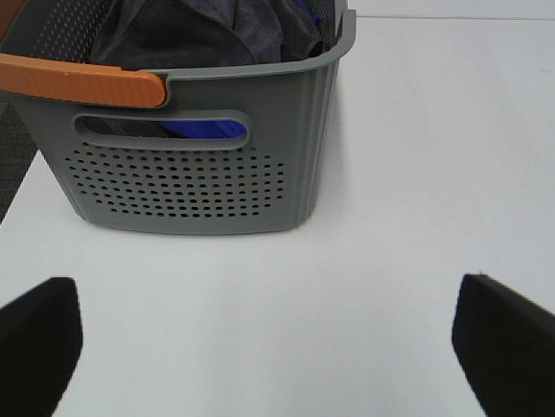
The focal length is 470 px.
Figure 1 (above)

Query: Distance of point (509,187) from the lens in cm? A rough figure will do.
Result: 48 cm.
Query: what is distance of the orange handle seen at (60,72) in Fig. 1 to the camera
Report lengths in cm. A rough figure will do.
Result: 28 cm.
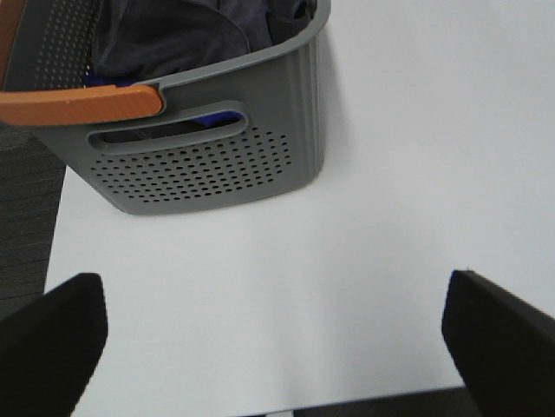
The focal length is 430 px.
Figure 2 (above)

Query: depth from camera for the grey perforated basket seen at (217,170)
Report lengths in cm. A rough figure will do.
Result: 37 cm.
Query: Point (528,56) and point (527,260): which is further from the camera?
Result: Point (528,56).
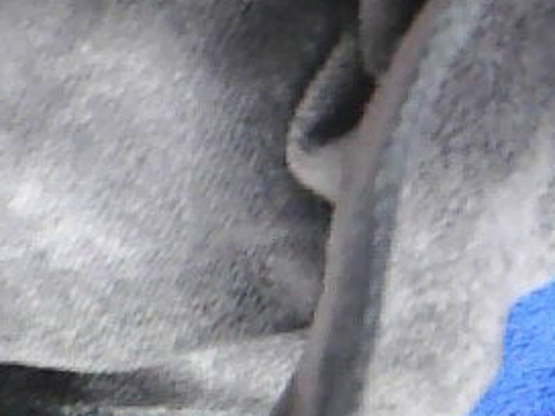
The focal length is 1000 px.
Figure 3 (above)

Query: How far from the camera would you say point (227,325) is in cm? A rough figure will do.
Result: 18 cm.
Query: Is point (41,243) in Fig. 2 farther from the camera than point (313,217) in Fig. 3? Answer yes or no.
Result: Yes.
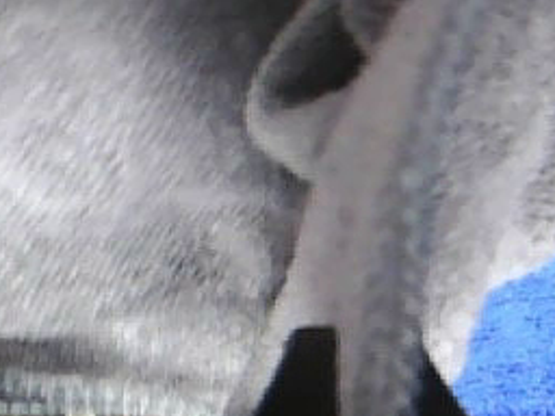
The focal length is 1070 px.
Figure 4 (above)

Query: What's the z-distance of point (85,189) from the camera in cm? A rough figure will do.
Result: 16 cm.
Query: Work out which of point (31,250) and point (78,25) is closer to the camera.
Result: Point (78,25).
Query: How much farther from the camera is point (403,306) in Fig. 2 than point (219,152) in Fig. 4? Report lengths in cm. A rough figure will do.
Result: 21 cm.
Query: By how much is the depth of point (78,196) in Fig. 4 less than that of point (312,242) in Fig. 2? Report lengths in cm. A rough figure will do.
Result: 25 cm.
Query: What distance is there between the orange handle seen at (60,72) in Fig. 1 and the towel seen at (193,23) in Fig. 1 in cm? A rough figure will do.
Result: 20 cm.
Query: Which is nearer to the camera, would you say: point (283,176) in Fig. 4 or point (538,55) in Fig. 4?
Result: Point (538,55) in Fig. 4.
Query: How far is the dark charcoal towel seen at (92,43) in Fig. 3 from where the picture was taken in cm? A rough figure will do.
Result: 15 cm.
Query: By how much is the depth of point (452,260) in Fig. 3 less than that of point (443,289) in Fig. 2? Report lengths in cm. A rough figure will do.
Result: 23 cm.
